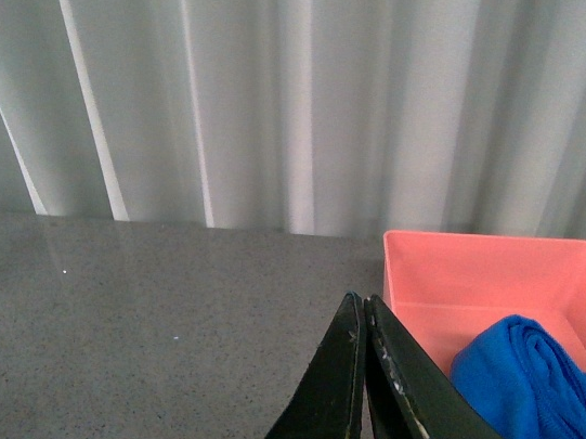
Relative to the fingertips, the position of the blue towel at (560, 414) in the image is lower.
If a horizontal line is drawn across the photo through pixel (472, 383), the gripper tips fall above it.
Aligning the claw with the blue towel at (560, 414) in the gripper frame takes 17.6 centimeters right and 22.6 centimeters down.
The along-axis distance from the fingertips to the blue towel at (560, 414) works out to 12.6 centimeters.
